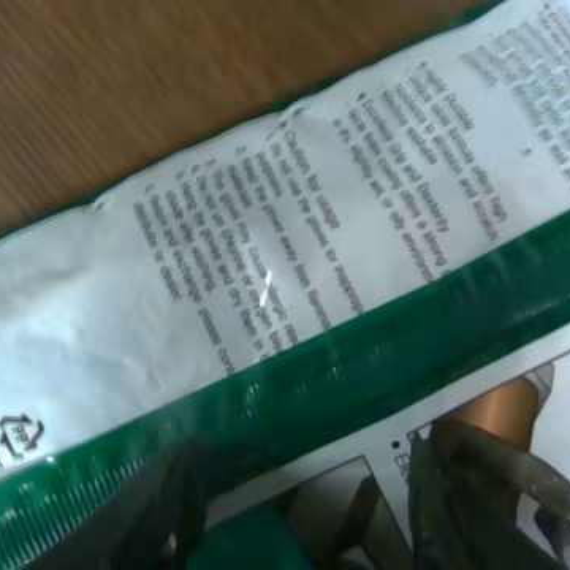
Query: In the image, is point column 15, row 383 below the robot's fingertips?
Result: no
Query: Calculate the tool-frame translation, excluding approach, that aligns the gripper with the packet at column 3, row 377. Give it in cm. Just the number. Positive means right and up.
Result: [-5.5, 1.4]
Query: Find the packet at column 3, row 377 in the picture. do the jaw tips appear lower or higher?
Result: lower
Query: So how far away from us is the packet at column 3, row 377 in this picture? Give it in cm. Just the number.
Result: 9.8
